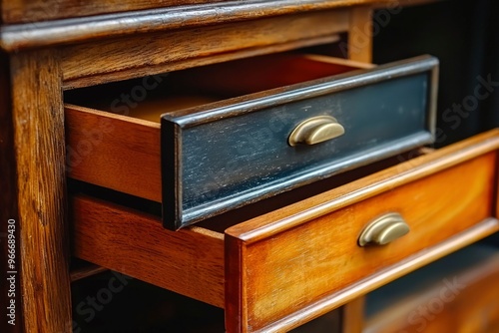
Query: How far is the black drawer front at (265,126) from where the picture was taken? Measure in feet.
Result: Looks like 5.8 feet.
Query: The open drawer at (246,129): more than 4 feet from the lens or not?
Result: Yes.
Query: Tell me how far into the scene the brass hardware at (315,131) sits, measured from the camera. Measure in feet.
Result: It's roughly 6.0 feet from the lens.
Query: distance camera the spot at (145,186)
Measure in feet.
Result: Somewhere near 5.6 feet.
